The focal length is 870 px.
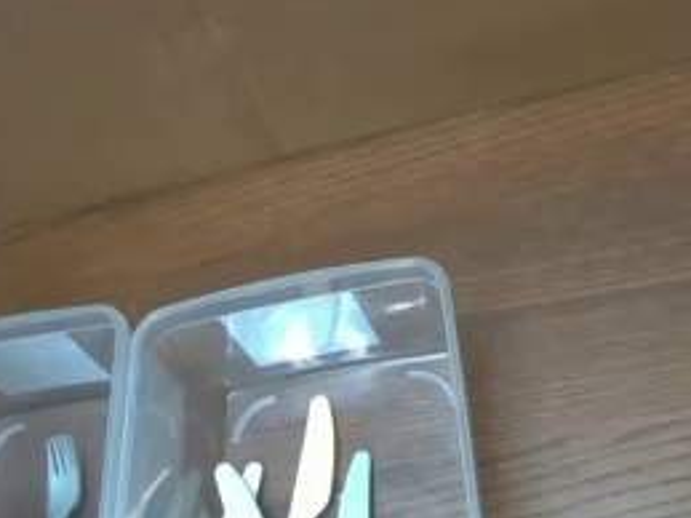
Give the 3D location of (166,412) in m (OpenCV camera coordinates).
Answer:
(-0.105, 0.092, 0.520)

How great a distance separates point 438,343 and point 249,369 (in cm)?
12.3

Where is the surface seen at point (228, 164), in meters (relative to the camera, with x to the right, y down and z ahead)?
(-0.088, -0.072, 0.675)

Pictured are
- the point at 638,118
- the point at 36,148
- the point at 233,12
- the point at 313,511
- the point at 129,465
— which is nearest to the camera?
the point at 129,465

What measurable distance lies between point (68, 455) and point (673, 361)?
0.398 m

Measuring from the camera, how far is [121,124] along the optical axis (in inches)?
24.91

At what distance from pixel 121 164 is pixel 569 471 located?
15.76 inches

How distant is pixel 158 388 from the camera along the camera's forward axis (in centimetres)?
51.4

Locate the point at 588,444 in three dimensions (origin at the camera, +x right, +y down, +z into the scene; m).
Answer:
(0.140, 0.107, 0.484)

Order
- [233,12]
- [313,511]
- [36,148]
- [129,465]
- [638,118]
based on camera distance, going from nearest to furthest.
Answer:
[129,465], [313,511], [233,12], [638,118], [36,148]

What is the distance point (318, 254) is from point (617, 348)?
21.8 cm

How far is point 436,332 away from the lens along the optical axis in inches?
20.32

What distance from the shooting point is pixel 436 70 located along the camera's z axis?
1.966 ft

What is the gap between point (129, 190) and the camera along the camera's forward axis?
2.294 feet

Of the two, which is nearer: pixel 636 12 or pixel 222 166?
pixel 636 12

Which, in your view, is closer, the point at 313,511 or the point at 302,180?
the point at 313,511

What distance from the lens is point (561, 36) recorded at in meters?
0.577

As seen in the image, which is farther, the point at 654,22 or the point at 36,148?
the point at 36,148

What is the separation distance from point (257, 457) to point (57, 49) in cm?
29.0

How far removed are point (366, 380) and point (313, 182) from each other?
0.173 meters

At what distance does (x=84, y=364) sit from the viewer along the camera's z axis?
57.3 centimetres

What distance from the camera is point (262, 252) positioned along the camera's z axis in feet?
2.077

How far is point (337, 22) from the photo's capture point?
0.560 metres
